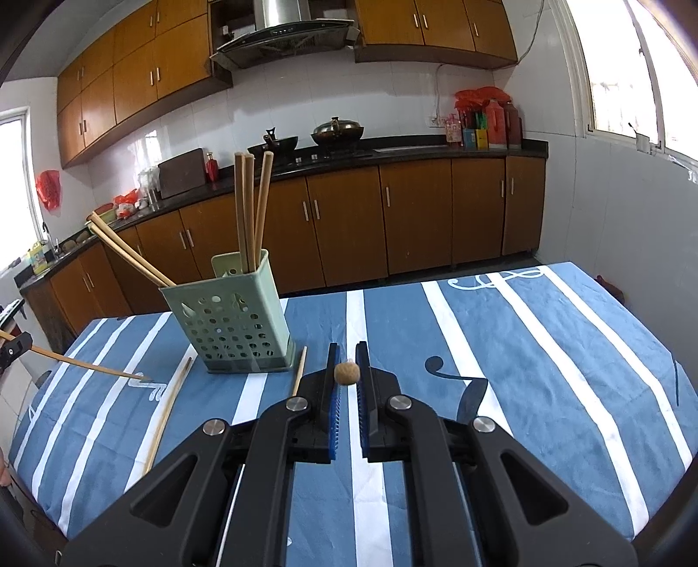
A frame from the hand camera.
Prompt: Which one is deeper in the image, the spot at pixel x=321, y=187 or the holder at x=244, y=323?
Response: spot at pixel x=321, y=187

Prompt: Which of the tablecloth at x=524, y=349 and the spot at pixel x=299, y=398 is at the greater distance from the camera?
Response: tablecloth at x=524, y=349

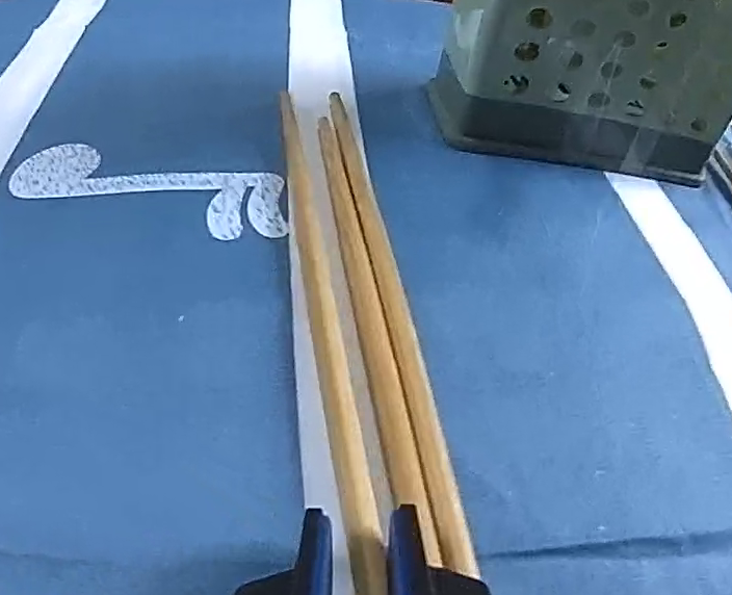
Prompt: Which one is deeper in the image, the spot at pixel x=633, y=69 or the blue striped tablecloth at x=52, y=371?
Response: spot at pixel x=633, y=69

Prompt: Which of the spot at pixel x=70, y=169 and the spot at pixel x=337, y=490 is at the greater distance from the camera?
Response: spot at pixel x=70, y=169

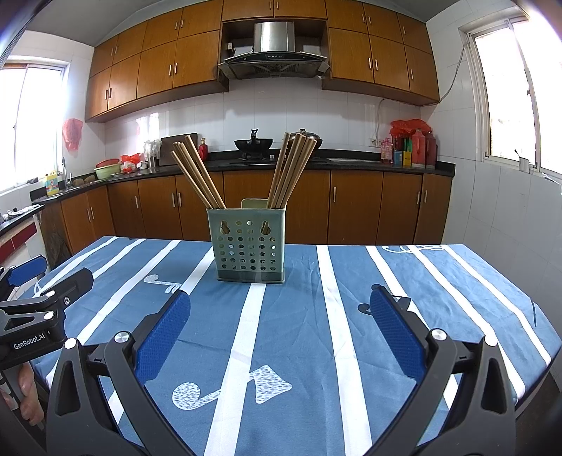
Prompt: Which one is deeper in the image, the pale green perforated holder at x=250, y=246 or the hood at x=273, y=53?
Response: hood

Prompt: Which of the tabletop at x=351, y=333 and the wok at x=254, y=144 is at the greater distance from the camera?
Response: wok

